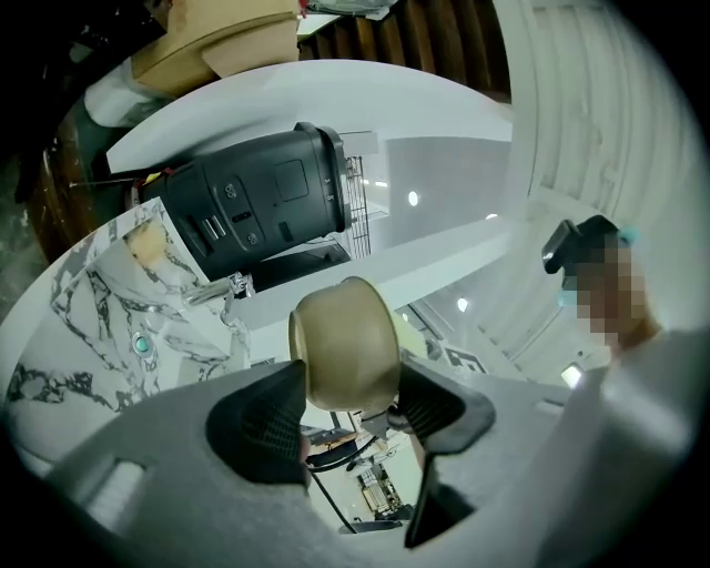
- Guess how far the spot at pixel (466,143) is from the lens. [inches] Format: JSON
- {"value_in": 78.8}
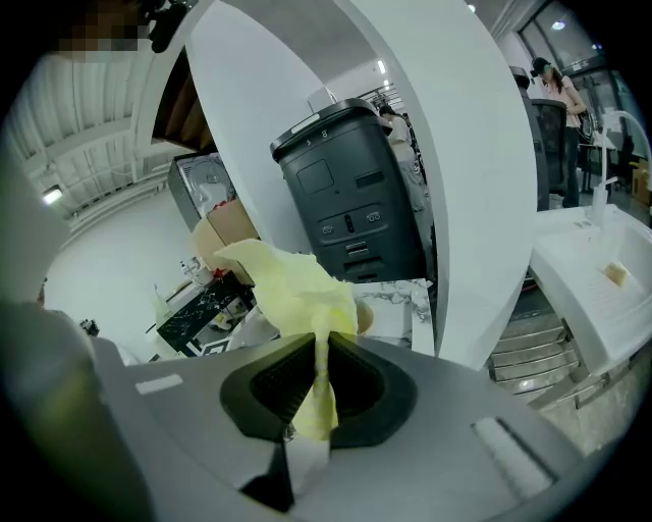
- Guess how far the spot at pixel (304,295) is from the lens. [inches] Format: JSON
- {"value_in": 4.4}
